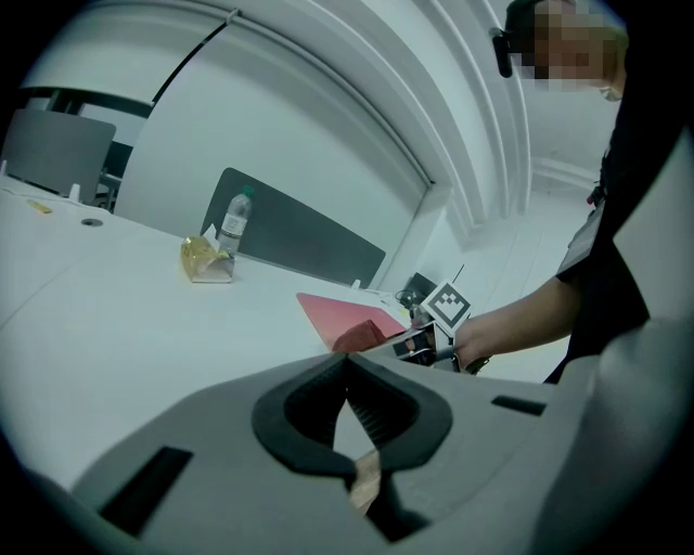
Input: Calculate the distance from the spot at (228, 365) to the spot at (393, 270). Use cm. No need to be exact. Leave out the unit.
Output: 131
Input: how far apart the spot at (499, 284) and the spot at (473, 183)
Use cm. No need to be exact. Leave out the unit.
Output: 118
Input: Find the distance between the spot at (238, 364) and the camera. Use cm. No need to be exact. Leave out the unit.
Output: 17
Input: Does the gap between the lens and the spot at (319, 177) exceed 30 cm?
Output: Yes.
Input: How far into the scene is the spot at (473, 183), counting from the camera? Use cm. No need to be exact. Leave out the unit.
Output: 121
